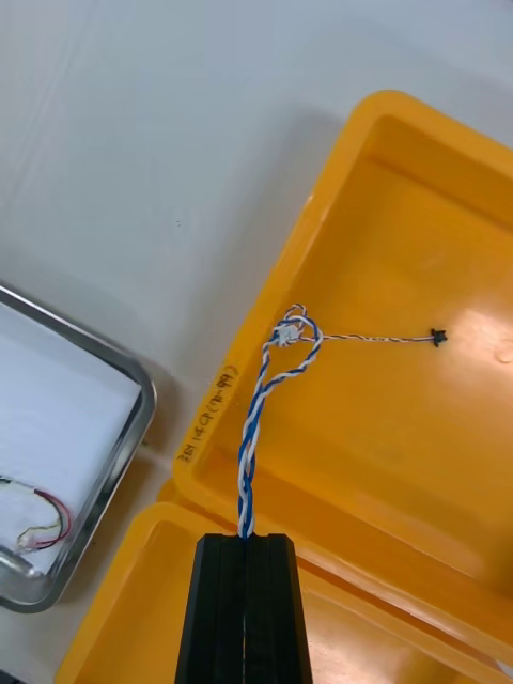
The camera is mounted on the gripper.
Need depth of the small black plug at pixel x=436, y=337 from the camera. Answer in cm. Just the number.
34.0
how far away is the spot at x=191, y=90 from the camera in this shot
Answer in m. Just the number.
0.329
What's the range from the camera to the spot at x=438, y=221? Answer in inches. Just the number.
12.9
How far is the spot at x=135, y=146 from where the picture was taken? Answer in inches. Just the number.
13.3
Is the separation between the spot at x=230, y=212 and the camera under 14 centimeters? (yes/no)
no
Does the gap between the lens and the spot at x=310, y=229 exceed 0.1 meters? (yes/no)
yes
